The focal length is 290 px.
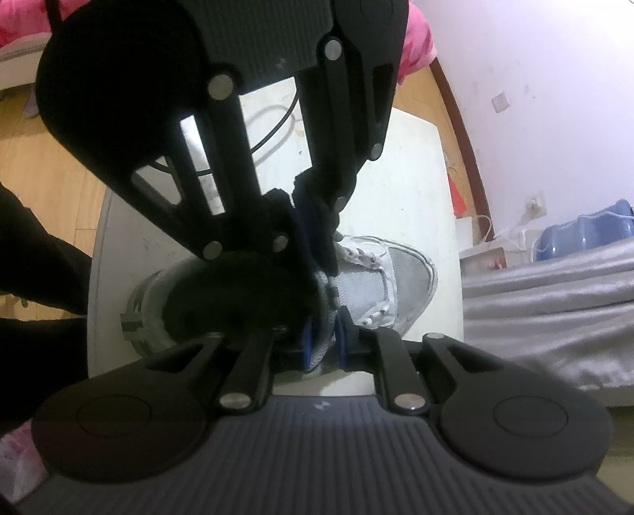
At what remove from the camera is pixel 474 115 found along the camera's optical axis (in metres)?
1.274

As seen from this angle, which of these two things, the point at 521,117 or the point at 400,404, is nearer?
the point at 400,404

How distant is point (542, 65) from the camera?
2.754 ft

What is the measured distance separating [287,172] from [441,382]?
0.884ft

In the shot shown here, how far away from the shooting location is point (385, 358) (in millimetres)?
77

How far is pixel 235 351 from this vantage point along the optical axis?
8.4cm

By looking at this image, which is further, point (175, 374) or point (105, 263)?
point (105, 263)

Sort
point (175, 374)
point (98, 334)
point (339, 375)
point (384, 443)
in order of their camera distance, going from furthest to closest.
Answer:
point (339, 375)
point (98, 334)
point (175, 374)
point (384, 443)

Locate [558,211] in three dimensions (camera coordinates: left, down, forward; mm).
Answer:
(-924, -134, 875)

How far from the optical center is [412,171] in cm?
36.6

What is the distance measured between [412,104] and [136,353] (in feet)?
4.869

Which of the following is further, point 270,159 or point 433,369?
point 270,159

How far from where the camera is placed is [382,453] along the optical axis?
1.58 inches

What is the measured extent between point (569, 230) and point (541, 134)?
51.7cm

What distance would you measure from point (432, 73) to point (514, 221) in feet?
3.357

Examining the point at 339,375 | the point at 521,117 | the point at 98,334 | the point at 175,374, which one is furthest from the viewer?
the point at 521,117

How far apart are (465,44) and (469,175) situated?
792mm

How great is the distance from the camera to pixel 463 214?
1.215 meters

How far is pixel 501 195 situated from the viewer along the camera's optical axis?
1.153 metres

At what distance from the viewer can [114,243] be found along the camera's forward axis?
0.716 ft

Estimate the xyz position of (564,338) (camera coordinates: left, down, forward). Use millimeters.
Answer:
(-501, 190, 434)

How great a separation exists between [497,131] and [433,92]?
1.491 feet

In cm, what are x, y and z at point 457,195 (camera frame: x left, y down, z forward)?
(-59.3, -22.3, 118.3)
